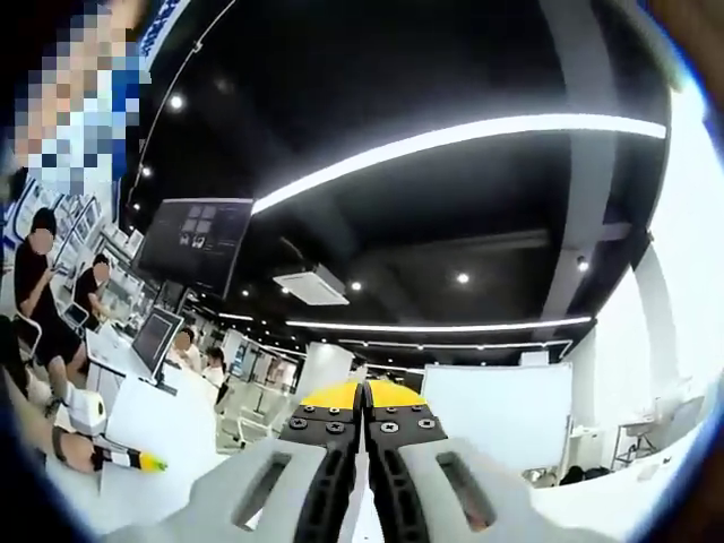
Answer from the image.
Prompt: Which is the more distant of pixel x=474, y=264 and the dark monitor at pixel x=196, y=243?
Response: Pixel x=474, y=264.

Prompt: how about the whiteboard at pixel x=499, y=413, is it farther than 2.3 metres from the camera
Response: Nope.

